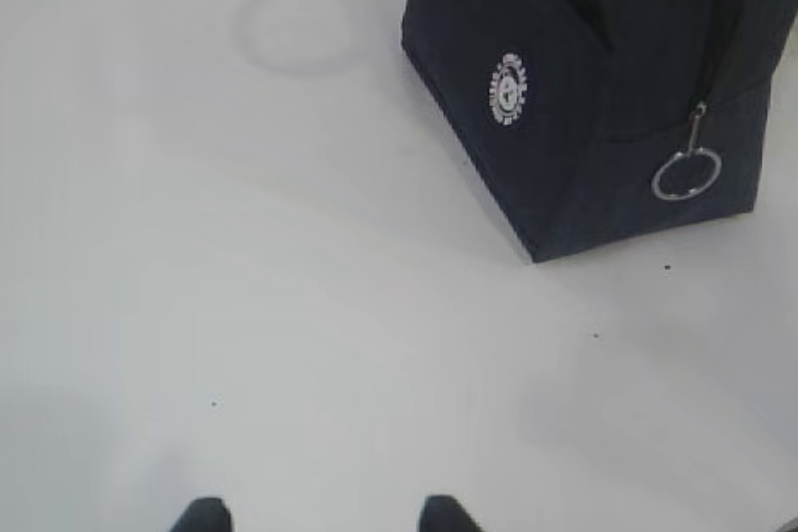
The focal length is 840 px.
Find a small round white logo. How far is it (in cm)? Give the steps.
Pixel: (512, 77)
Edges: (508, 53), (508, 125)
Size in pixels = 125 - 53 = 72 px
Actual size: about 3.5 cm
Depth = focal length * actual size / size in pixels = 840 * 3.5 / 72 = 40.8 cm
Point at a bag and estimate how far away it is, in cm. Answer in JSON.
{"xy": [599, 82], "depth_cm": 36.7}
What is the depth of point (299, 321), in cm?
45.0
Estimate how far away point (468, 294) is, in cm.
44.6
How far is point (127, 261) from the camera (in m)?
0.491
